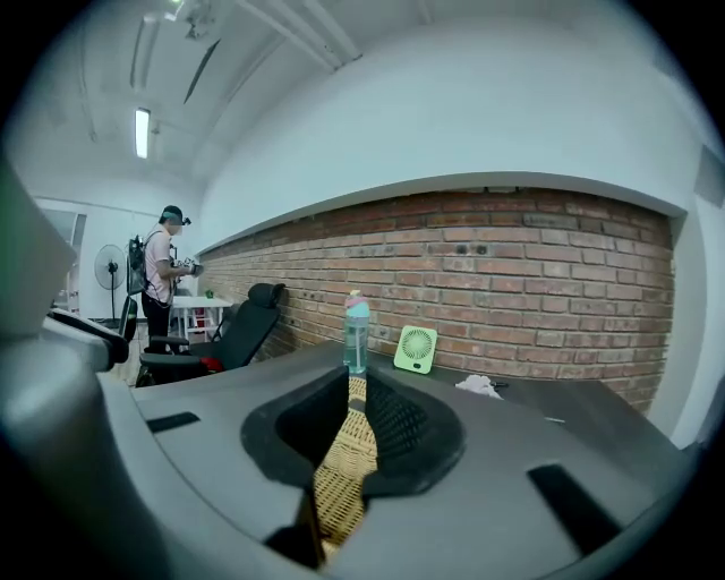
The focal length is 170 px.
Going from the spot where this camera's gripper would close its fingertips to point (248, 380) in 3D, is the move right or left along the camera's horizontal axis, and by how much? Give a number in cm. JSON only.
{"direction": "left", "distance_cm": 32.2}

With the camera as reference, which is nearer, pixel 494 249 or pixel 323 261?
pixel 494 249

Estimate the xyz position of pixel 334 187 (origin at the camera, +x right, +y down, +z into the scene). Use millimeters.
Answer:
(-124, -448, 713)

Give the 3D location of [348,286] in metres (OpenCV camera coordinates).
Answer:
(-0.066, 0.002, 0.823)

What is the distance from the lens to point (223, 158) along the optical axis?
6.712 feet

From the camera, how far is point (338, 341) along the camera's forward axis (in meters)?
0.84

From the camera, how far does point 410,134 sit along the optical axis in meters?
0.53

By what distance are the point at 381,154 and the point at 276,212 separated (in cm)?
70.0

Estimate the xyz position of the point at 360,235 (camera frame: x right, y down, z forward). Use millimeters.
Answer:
(-6, -242, 797)

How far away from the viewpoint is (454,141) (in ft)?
1.48

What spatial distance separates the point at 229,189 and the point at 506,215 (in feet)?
8.28

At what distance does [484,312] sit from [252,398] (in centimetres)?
75.5

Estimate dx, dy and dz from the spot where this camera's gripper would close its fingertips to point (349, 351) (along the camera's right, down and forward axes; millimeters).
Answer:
(-35, 168, 442)

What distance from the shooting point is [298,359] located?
593 mm

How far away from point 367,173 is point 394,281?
18.19 inches

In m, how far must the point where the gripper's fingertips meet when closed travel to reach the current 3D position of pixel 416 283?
0.60

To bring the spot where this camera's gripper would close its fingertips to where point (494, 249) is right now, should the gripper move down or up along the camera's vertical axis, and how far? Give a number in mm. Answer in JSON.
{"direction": "up", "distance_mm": 181}

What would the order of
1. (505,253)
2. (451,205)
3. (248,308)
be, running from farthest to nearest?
(248,308)
(451,205)
(505,253)

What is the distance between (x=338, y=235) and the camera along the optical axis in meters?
0.87

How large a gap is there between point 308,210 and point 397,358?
0.83 meters

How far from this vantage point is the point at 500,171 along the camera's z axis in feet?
1.28

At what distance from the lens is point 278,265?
1135 millimetres

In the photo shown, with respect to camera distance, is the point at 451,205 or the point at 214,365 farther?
the point at 214,365

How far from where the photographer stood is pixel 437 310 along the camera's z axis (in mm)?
615

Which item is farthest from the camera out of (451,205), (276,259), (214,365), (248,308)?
(276,259)

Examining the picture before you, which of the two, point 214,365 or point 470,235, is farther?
point 214,365

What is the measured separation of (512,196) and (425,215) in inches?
13.88
